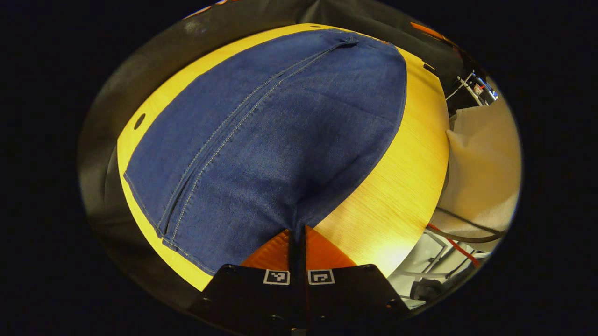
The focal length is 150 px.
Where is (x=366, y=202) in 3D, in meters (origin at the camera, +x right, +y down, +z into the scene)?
(0.073, 0.039, 0.148)

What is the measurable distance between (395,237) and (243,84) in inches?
13.18

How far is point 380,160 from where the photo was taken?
158 millimetres

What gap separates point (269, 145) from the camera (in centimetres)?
16.4

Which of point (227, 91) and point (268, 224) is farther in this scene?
point (227, 91)

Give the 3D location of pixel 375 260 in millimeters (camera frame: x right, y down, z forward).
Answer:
(90, 121, 129)

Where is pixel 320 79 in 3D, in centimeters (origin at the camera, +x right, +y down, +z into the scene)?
(3.3, -16.2, 19.0)

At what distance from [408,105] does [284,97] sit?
20.8 cm

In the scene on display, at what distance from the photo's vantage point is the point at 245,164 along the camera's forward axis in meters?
0.160

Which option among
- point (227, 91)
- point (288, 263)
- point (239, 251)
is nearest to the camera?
point (288, 263)

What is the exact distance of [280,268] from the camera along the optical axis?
7.6 cm

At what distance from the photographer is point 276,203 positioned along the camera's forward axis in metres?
0.149

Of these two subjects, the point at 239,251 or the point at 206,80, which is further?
the point at 206,80

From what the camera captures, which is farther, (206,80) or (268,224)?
(206,80)

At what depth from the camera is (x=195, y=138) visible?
6.86 inches

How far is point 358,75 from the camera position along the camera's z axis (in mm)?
193

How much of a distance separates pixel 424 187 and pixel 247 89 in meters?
0.306

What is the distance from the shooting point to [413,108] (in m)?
0.181

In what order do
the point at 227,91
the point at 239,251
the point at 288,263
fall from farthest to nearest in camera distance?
the point at 227,91 > the point at 239,251 > the point at 288,263

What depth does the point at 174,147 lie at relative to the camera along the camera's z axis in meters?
0.174

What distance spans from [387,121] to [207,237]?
289 millimetres

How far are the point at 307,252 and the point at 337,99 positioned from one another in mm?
204

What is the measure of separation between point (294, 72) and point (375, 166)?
0.209 metres
